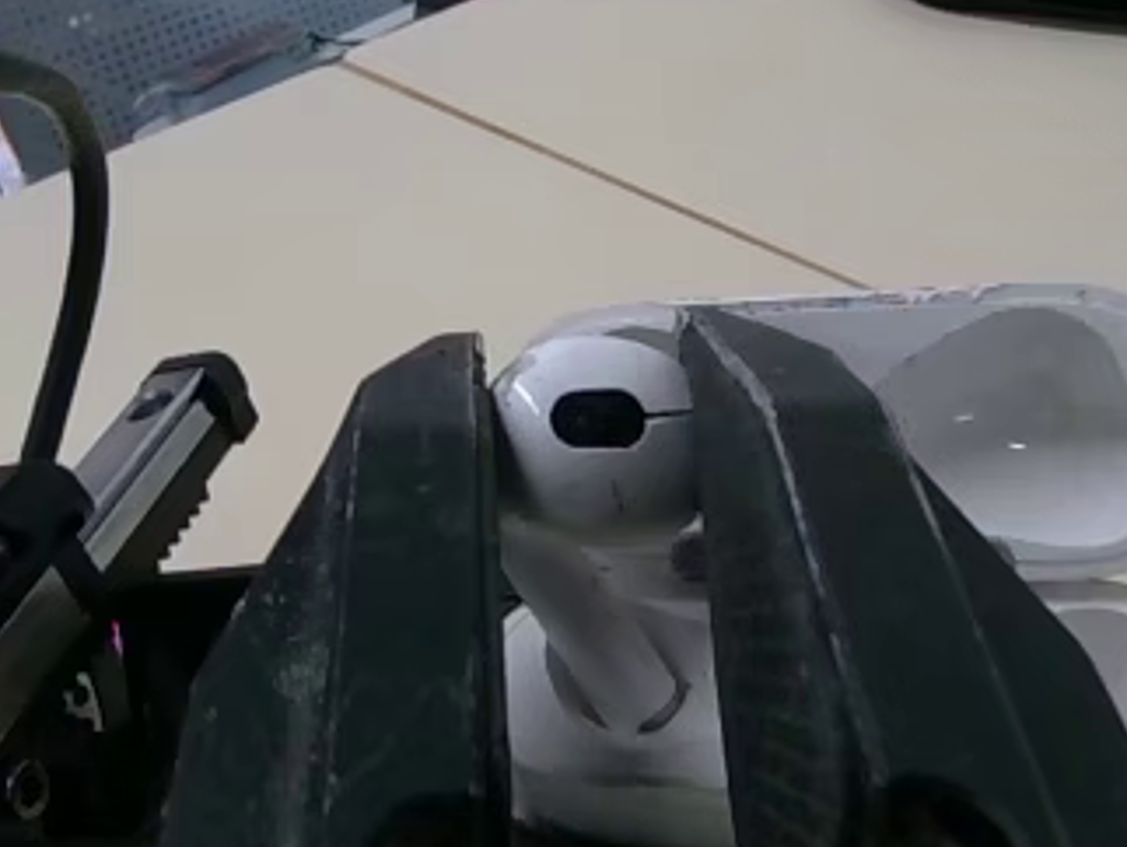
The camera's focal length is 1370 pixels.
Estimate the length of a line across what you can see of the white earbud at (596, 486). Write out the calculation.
Physical size ≈ 2.9 cm
Edges: (590, 336), (606, 724)
Size in pixels = √((606 - 590)² + (724 - 336)²) = 388 px
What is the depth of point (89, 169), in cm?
18.6
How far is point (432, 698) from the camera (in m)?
0.062
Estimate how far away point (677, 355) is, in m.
0.094
